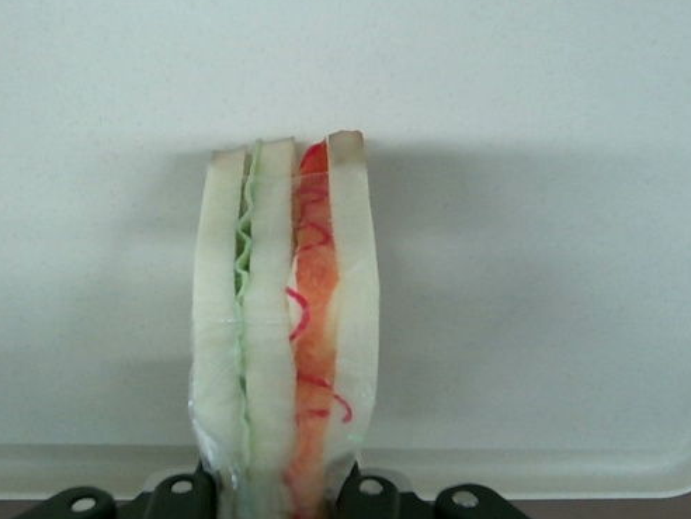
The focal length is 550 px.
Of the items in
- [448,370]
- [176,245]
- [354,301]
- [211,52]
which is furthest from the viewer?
[448,370]

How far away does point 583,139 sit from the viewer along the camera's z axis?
0.644 ft

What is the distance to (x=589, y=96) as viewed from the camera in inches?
7.53

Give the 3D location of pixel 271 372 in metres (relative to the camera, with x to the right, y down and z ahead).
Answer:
(-0.017, 0.026, 0.124)

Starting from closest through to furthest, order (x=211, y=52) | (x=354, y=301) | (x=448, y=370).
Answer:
(x=354, y=301), (x=211, y=52), (x=448, y=370)

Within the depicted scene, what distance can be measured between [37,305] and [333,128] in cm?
12.7

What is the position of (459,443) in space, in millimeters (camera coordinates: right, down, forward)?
(50, 80, 237)

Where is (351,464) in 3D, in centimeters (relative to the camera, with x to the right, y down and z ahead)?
(0.1, 4.6, 12.2)

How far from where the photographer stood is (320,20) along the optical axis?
0.17 m

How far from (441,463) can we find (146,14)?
8.20 inches

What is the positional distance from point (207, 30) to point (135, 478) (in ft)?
0.59

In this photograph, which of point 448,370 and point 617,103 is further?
point 448,370

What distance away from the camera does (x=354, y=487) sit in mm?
116

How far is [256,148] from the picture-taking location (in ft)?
0.57

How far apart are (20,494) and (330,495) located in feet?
0.56

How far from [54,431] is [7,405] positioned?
2.0cm

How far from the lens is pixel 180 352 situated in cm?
21.0

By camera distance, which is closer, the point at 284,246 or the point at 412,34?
the point at 284,246

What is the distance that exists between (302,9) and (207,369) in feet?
0.38

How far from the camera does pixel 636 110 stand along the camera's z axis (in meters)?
0.19

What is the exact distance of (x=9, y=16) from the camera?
166 mm

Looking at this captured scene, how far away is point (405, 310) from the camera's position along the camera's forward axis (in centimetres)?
21.2

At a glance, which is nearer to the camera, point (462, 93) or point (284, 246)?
point (284, 246)
